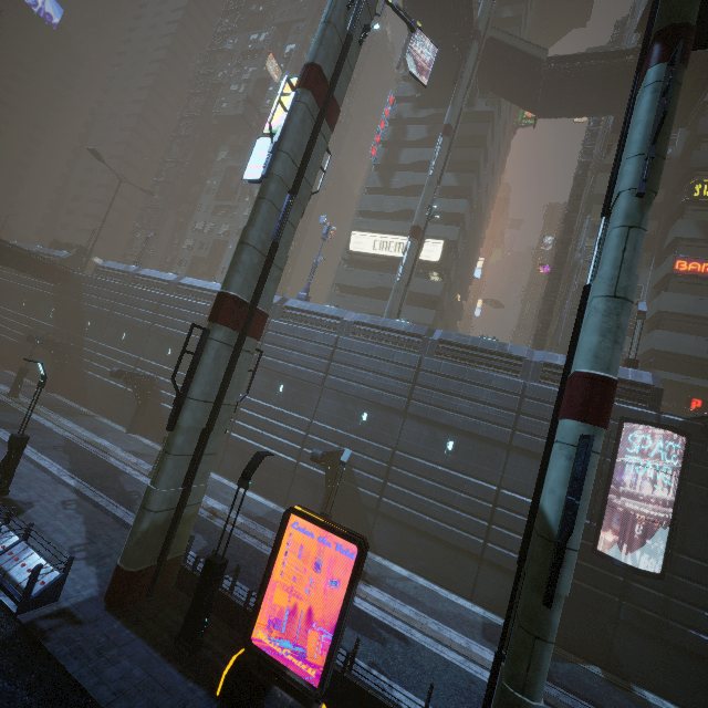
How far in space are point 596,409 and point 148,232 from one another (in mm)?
63216

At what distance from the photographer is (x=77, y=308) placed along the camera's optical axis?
35.7 meters

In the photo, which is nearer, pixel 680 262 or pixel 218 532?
pixel 218 532

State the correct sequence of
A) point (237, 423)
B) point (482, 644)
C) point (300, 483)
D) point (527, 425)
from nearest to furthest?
1. point (482, 644)
2. point (527, 425)
3. point (300, 483)
4. point (237, 423)

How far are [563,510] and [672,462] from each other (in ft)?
47.2

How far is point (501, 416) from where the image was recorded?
19641mm

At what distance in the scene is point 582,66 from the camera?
28.2 m

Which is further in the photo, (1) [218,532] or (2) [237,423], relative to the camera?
(2) [237,423]

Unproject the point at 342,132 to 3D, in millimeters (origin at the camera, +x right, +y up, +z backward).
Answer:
(-2088, 39865, -63625)

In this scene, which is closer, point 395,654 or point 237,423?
point 395,654

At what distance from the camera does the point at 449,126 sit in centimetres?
2827

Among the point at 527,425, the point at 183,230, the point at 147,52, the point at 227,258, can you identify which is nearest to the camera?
the point at 527,425

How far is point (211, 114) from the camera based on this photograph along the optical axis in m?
55.9

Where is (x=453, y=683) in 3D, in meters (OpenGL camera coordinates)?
(3.37, -11.21, -12.05)

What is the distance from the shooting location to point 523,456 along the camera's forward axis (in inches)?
748

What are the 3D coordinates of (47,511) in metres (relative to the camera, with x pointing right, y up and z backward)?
(-12.57, -6.45, -14.49)

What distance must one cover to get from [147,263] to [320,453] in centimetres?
4867

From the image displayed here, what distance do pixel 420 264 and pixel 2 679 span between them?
118ft

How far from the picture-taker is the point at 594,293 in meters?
8.14

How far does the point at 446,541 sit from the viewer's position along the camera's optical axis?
19.2 meters

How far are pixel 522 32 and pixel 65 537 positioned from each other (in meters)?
60.2

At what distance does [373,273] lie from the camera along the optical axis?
3781cm

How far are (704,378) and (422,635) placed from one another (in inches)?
1023
